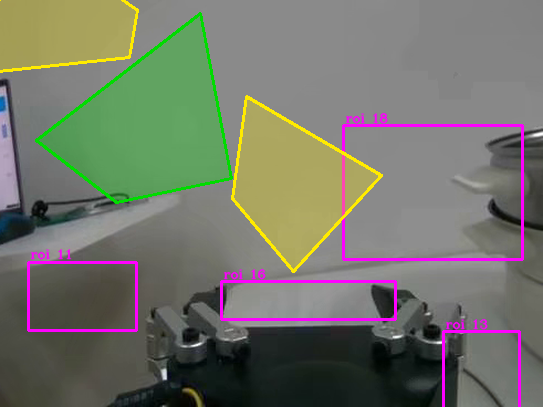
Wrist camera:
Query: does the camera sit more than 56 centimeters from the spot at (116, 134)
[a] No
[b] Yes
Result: b
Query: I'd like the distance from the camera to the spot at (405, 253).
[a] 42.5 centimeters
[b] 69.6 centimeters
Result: b
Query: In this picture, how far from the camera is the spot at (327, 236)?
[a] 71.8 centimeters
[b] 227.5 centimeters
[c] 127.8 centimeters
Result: a
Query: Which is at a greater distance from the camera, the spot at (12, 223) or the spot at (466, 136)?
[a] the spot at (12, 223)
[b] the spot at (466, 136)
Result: b
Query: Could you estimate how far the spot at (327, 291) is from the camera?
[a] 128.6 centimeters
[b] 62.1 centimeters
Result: b
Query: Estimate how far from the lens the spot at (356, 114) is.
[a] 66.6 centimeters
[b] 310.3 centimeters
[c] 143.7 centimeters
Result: a
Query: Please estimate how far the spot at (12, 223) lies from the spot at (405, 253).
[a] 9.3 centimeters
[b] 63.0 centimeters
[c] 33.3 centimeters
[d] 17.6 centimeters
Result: b
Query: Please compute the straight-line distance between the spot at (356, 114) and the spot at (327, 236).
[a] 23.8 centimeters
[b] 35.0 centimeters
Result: a
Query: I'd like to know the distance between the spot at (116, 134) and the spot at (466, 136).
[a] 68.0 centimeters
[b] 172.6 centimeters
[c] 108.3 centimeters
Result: a
